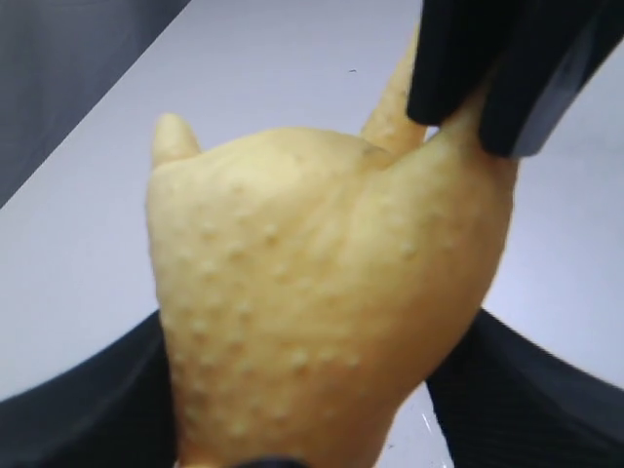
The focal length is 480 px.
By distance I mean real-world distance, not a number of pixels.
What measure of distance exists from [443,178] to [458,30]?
21mm

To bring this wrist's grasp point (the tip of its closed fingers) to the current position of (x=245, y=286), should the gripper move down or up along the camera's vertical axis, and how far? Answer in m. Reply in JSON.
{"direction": "up", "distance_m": 0.021}

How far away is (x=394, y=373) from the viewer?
2.78 inches

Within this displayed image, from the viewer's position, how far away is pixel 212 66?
0.547 metres

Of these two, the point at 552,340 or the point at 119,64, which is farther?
the point at 119,64

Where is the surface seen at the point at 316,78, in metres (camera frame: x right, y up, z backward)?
(0.006, 0.137, -0.490)

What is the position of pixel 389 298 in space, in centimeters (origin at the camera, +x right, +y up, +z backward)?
(1.1, -1.2, -6.9)

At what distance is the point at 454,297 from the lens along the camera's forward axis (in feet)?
0.240

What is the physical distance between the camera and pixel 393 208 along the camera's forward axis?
7.1cm

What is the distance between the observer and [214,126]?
1.578ft

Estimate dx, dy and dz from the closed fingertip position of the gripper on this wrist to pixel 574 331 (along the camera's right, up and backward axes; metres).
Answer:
(0.156, -0.040, -0.170)

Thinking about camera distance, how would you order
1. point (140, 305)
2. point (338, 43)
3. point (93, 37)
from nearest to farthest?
1. point (140, 305)
2. point (338, 43)
3. point (93, 37)

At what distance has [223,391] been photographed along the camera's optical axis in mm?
72

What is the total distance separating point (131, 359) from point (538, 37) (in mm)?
76

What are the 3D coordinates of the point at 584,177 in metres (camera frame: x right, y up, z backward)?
(0.199, 0.025, -0.351)

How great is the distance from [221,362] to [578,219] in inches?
12.89

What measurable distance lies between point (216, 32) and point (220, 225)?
57.3cm

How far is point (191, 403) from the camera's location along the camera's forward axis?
7.6 centimetres

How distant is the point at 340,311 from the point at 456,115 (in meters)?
0.035

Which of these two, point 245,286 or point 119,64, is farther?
point 119,64

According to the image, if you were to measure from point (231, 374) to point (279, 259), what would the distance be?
0.060 ft

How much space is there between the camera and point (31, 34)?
62.1cm

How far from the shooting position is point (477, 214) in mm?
73

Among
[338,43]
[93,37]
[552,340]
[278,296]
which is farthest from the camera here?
[93,37]

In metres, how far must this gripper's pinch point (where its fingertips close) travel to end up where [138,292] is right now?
0.293

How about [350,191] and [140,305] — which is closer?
[350,191]

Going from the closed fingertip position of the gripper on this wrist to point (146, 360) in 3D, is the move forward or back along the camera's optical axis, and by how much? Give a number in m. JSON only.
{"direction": "back", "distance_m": 0.041}
